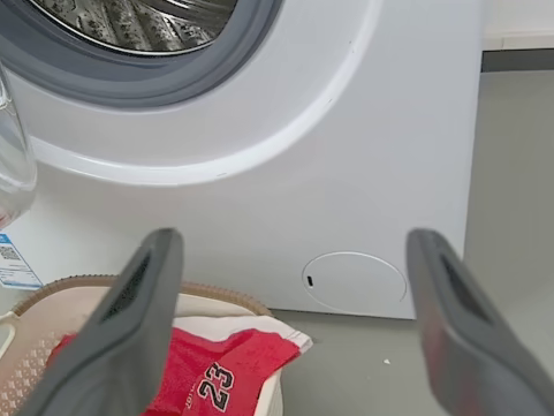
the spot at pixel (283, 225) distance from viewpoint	0.581 m
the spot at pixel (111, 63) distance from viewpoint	0.550 m
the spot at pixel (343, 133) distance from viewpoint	0.485 m
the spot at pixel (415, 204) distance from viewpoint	0.527 m
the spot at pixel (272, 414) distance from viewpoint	0.466 m
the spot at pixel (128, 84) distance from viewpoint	0.526 m
